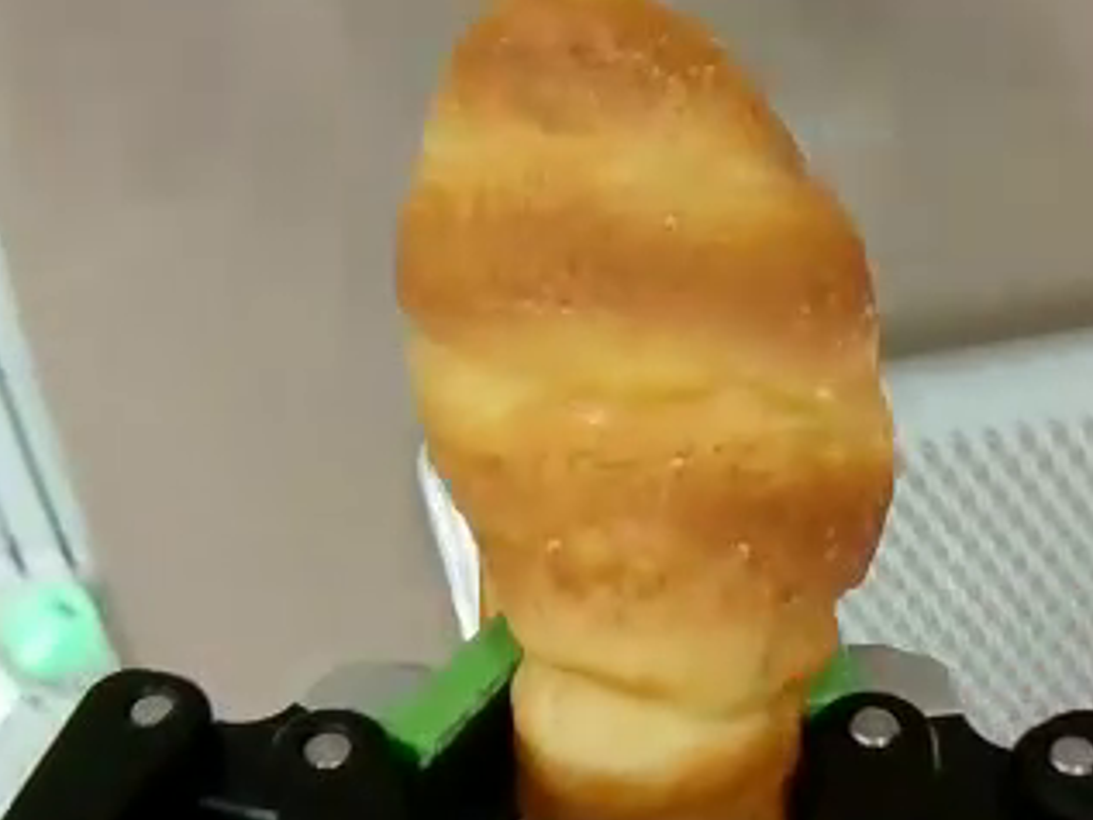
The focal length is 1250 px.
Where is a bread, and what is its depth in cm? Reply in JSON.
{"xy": [643, 373], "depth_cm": 10.4}
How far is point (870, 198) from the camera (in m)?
0.285
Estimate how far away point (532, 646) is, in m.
0.107
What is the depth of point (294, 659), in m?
0.332
